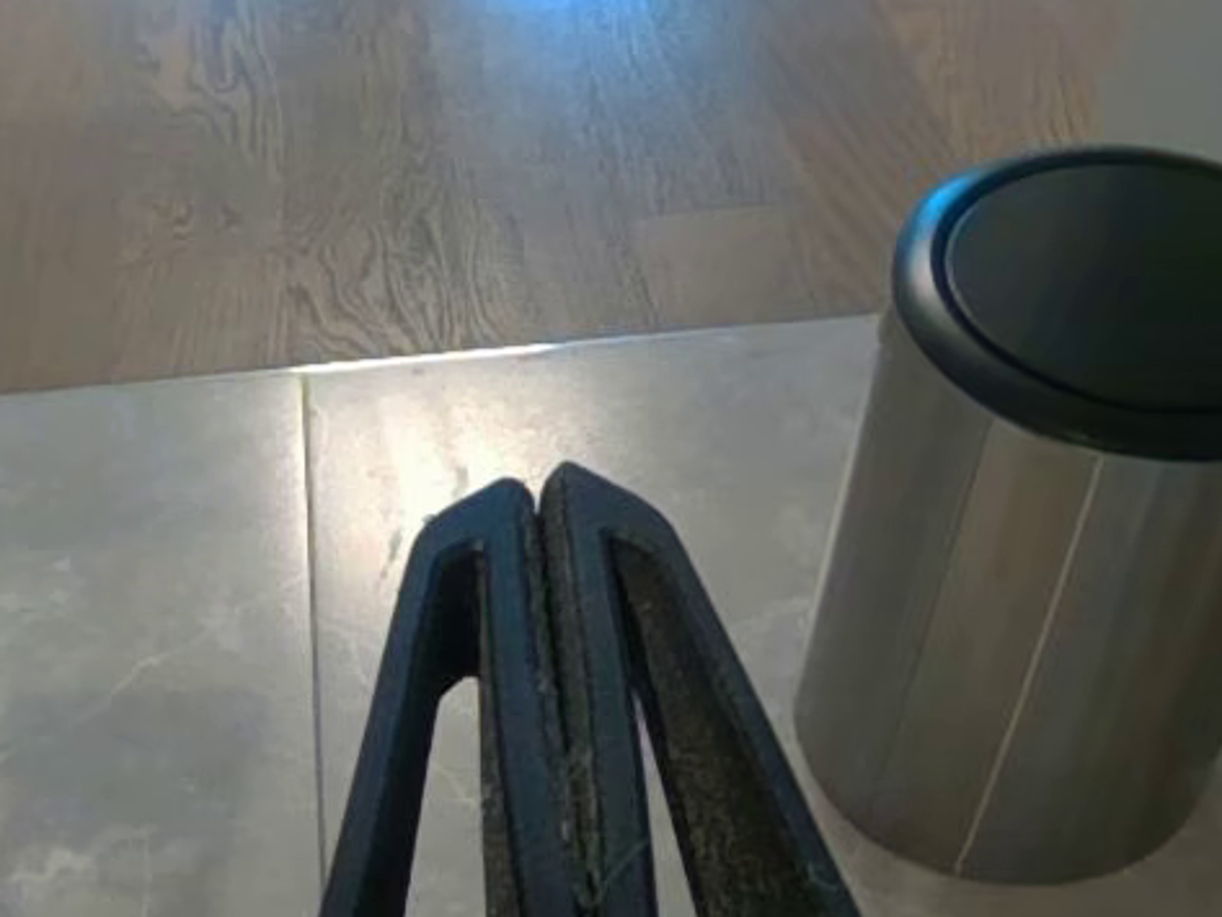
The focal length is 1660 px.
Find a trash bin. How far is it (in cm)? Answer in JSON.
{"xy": [1140, 329], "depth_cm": 67.7}
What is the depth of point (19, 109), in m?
1.353
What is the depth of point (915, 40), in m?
1.347
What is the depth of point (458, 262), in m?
1.192
